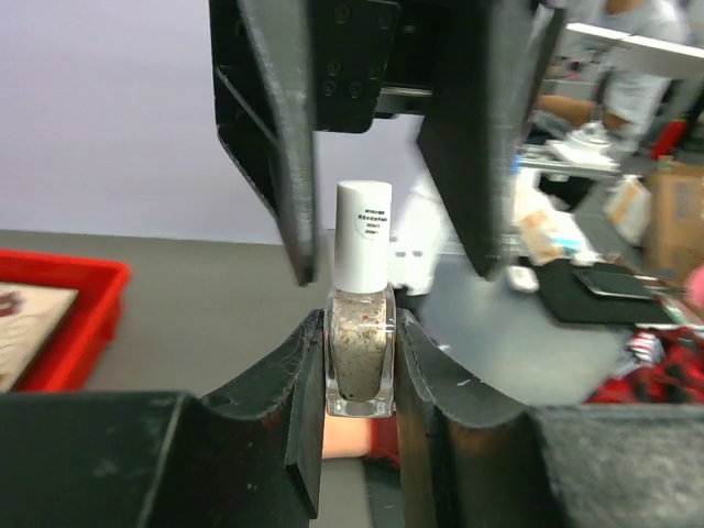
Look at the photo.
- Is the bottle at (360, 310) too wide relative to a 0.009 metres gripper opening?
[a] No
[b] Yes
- [b] Yes
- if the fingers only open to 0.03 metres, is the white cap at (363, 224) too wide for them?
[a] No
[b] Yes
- [a] No
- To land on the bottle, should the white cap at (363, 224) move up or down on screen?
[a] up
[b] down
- [b] down
